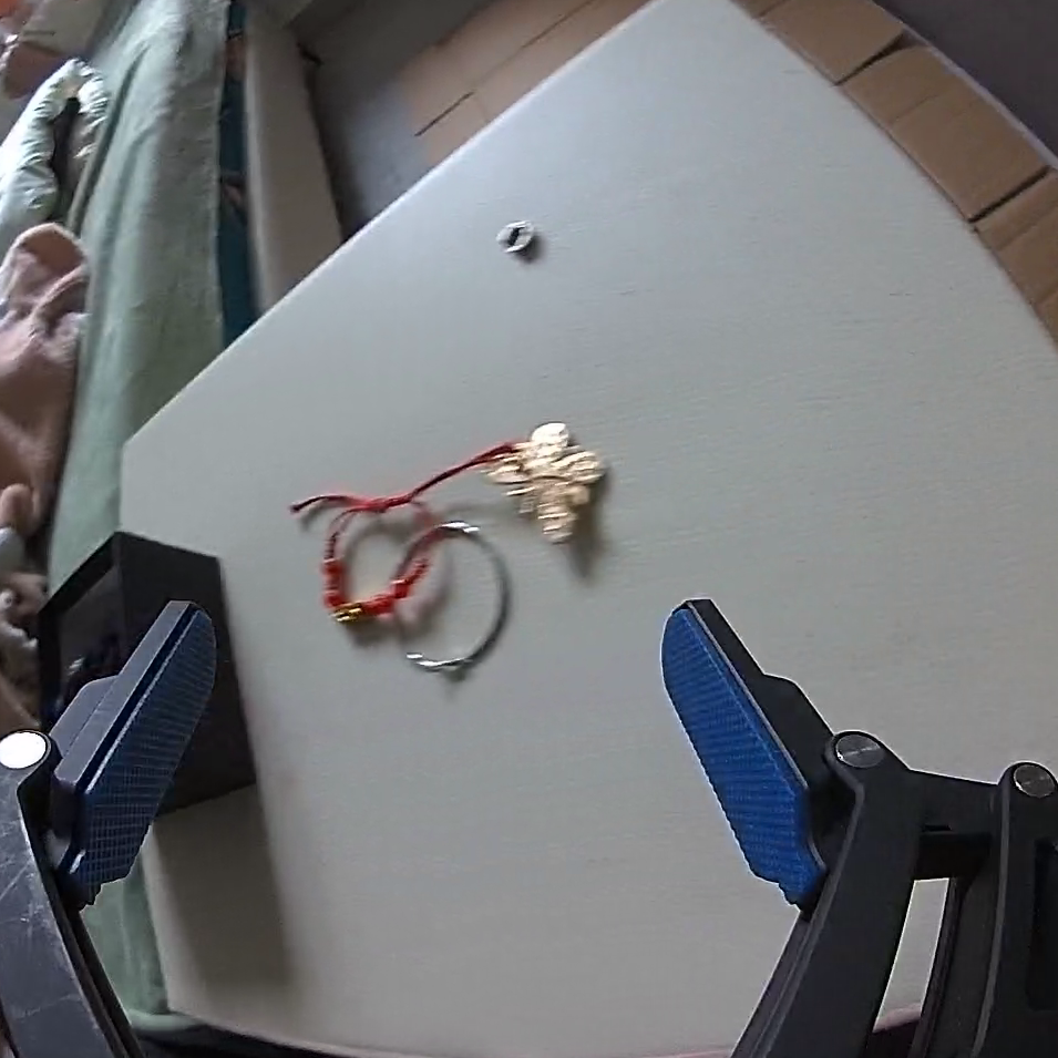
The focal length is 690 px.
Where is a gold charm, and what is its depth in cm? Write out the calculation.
Location: (550, 475)
Opposite edges: (520, 512), (582, 450)
Apparent size = √((582 − 520)² + (512 − 450)²) = 88 px
Actual size ≈ 2.9 cm
Depth = focal length × actual size ÷ apparent size = 690 × 2.9 ÷ 88 = 22.7 cm
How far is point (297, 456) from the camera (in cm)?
30.8
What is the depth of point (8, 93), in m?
1.39
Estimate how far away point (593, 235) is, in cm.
23.6
